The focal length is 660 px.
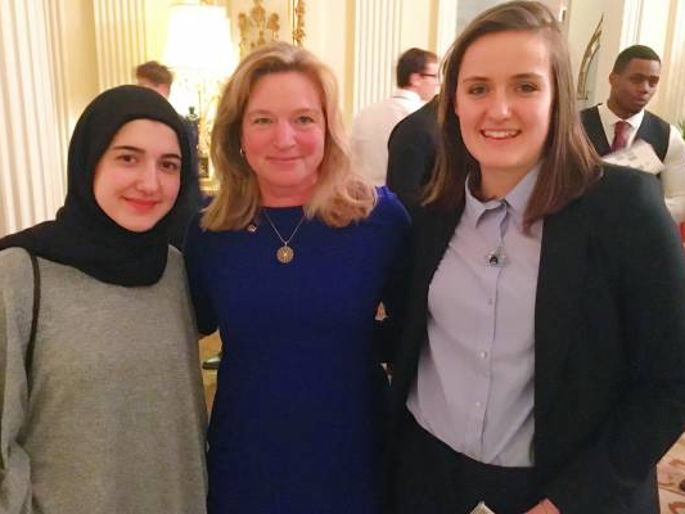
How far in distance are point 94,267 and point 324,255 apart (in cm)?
51

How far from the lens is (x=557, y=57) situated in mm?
1207

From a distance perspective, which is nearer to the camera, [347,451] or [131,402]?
[131,402]

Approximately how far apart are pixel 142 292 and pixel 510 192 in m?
0.76

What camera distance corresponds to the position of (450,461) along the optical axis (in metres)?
1.33

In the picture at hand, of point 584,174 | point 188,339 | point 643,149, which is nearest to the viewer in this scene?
point 584,174

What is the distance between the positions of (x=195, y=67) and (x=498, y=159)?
4.23 m

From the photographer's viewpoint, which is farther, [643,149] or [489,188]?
[643,149]

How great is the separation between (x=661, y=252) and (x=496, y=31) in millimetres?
488

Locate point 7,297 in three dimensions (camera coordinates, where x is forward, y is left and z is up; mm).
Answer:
(1162, 592, -71)

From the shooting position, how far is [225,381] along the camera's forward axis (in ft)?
5.12

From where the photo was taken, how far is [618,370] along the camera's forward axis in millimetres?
1200

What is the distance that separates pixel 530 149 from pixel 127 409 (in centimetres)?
91

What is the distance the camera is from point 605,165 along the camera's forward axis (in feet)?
4.05

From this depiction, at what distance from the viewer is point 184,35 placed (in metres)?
4.91

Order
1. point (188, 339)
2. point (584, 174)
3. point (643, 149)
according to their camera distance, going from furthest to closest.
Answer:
point (643, 149)
point (188, 339)
point (584, 174)

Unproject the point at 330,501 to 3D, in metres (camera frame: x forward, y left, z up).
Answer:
(1.53, 0.03, -0.57)

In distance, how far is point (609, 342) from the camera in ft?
3.87

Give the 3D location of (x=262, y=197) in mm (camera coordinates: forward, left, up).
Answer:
(1640, 198, 148)

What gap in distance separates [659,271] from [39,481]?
1181mm

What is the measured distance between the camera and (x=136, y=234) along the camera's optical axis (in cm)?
136

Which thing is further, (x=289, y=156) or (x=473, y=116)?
(x=289, y=156)

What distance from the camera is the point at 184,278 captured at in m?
1.49
